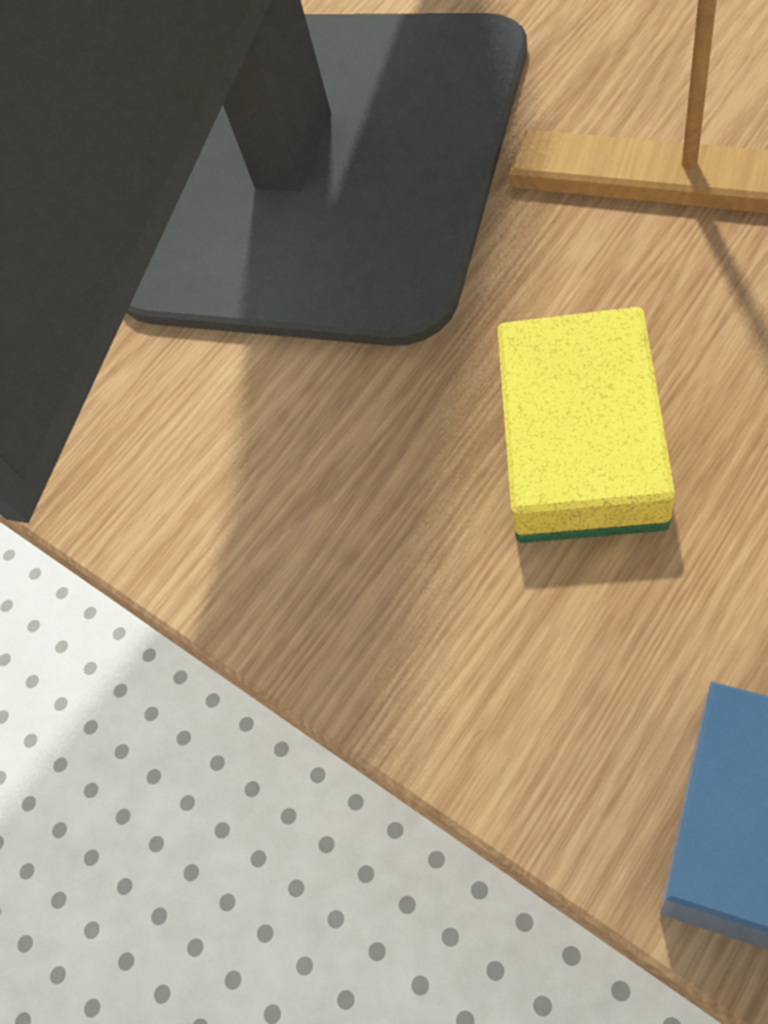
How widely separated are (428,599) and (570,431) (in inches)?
3.26

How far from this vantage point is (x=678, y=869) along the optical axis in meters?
0.28

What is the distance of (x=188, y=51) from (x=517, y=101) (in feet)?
0.70

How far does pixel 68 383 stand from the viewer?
0.31 m

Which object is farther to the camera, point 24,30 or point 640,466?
point 640,466

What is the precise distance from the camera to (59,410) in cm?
30.4

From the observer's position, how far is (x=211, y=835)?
1038mm

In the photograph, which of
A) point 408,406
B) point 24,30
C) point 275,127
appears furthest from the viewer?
point 275,127

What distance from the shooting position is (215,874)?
1.02 m

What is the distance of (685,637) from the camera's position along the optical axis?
0.35 m

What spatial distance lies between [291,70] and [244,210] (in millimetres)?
68

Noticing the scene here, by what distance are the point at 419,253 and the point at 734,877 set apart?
0.957 ft

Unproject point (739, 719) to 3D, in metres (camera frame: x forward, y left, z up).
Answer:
(0.301, -0.109, -0.063)

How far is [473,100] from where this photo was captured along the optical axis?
494 mm

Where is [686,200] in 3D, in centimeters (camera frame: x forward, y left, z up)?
(44.4, -13.6, 14.0)

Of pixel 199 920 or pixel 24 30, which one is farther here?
pixel 199 920

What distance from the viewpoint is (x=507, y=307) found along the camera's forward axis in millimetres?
439
